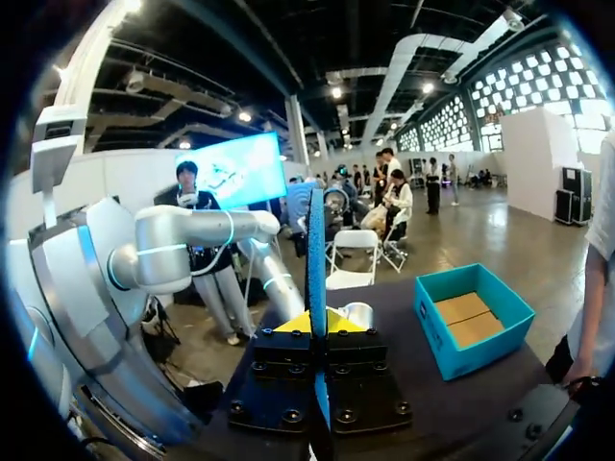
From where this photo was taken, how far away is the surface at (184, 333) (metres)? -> 1.807 m
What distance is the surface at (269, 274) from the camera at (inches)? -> 24.5 in
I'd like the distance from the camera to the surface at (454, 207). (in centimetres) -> 477.2 cm
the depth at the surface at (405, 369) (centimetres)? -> 45.3 cm
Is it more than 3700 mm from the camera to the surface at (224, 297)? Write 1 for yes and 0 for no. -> 0
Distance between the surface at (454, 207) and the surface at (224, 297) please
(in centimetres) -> 574.2 cm
